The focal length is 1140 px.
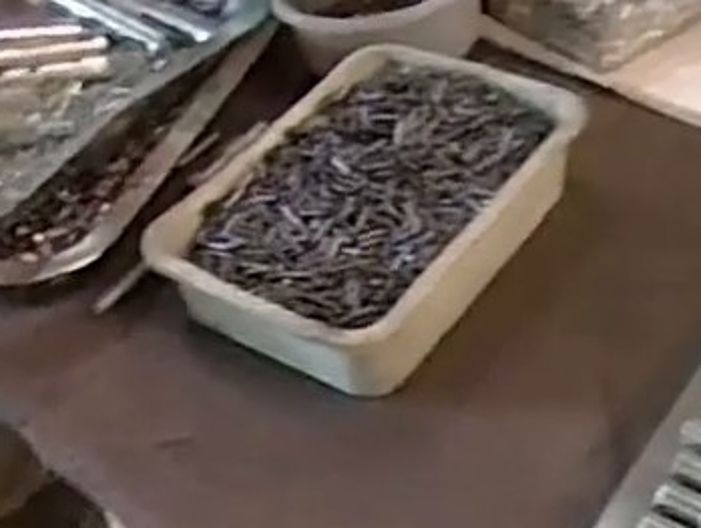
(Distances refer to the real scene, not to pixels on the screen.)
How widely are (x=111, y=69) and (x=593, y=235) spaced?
0.852 ft

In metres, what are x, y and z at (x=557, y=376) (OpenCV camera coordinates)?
(0.081, 0.044, 0.447)

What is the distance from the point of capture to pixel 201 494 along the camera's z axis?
424 mm

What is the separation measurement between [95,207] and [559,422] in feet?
0.76

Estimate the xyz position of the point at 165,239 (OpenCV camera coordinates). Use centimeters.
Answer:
(-7.6, -1.0, 47.0)

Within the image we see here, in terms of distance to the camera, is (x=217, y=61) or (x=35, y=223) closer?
(x=35, y=223)

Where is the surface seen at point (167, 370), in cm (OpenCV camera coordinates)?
(-7.5, 4.3, 47.2)

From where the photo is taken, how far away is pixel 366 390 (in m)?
0.44

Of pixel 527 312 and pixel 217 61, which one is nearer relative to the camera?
pixel 527 312

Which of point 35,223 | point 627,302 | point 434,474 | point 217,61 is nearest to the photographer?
point 434,474

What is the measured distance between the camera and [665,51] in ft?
1.87

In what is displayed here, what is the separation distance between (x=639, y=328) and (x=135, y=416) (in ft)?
0.67

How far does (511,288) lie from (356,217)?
0.07m

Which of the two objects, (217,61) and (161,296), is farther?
(217,61)

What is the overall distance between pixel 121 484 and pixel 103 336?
80 mm

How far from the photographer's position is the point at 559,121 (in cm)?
48.9

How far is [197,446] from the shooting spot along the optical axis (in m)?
0.44

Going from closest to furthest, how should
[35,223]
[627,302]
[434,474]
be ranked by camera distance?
[434,474]
[627,302]
[35,223]

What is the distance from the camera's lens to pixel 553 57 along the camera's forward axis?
0.58m

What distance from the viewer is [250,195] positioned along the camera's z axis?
48.7 centimetres

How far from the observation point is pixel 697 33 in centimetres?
57.9

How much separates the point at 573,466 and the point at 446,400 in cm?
5.5

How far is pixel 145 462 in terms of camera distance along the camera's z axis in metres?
0.44
